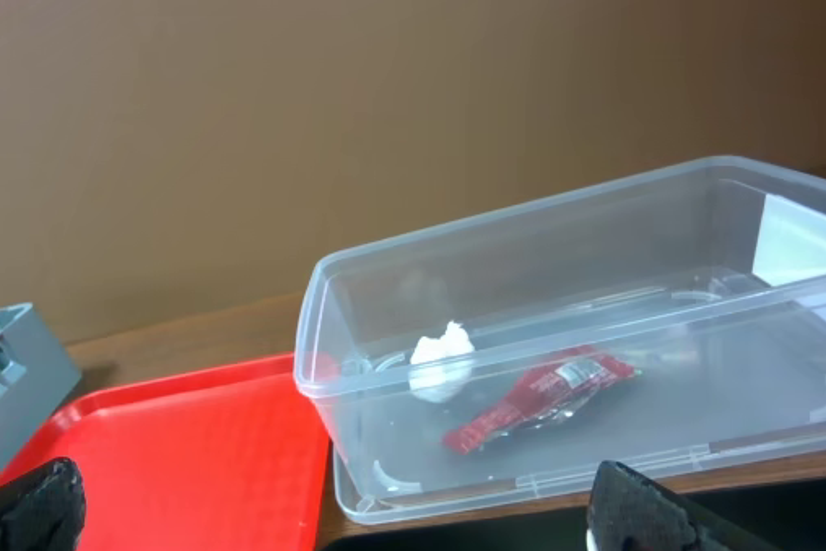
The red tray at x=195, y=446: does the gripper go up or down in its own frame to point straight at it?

Down.

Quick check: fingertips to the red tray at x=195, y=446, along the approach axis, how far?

26.4 cm.

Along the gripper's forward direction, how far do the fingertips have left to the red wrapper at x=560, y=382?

21.6 cm.

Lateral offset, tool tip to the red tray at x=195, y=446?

Left: 11.6 cm.

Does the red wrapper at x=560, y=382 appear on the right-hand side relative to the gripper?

Yep.

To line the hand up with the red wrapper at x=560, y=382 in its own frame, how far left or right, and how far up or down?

Right: 14.4 cm / down: 12.6 cm.

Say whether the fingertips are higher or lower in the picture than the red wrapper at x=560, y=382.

Lower.

